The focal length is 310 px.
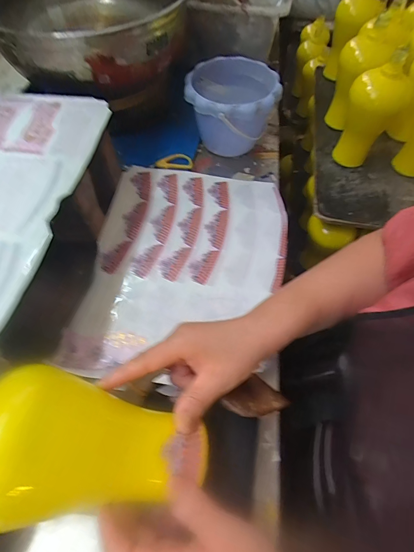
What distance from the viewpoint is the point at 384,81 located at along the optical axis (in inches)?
21.04

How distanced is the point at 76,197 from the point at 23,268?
0.403ft

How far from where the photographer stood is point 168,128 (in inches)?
23.97

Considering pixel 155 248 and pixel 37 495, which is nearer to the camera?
pixel 37 495

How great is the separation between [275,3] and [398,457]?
2.601 feet

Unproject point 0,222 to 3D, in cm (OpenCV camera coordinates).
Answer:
(-22.5, -5.8, 33.8)

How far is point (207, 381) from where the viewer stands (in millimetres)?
269

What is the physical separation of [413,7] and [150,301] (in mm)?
924

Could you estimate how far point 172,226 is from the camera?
50.2 centimetres

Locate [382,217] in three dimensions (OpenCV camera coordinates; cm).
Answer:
(34.4, -11.5, 60.6)

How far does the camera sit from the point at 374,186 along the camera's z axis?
0.65 m

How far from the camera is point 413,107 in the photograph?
22.99 inches

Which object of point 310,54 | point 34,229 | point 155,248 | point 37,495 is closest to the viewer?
point 37,495

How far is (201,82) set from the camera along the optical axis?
0.55m

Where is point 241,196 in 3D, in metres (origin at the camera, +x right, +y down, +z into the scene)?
(0.059, -0.138, 0.532)

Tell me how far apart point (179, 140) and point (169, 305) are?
366 mm

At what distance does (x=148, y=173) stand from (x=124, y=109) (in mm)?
128

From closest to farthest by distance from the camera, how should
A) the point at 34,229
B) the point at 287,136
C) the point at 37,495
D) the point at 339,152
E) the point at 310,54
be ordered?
the point at 37,495 → the point at 34,229 → the point at 339,152 → the point at 287,136 → the point at 310,54

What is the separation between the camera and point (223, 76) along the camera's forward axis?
0.58 m

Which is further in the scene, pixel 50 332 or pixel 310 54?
pixel 310 54

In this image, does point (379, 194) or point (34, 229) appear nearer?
point (34, 229)

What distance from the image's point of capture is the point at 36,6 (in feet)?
1.78

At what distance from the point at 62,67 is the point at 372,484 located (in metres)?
0.60
